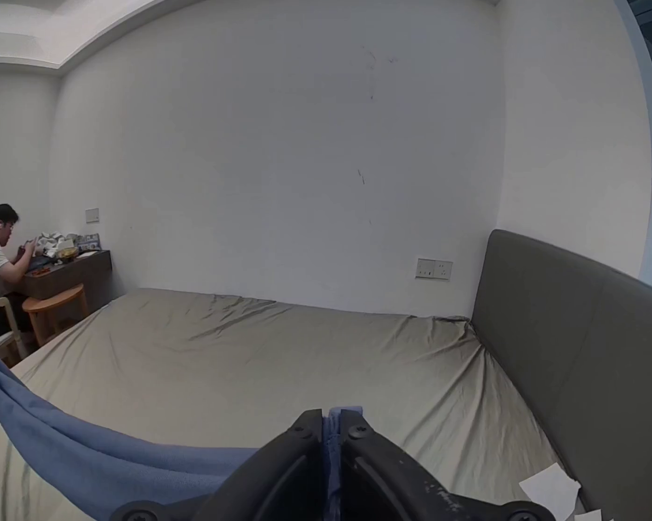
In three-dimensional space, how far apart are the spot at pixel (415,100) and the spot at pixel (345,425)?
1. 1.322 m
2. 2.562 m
1
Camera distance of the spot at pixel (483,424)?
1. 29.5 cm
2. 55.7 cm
2
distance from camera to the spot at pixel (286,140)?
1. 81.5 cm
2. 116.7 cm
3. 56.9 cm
2
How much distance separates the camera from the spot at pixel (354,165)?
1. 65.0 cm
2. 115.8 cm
2
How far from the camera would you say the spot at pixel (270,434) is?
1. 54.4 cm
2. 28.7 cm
1
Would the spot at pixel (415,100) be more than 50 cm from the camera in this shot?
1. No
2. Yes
2
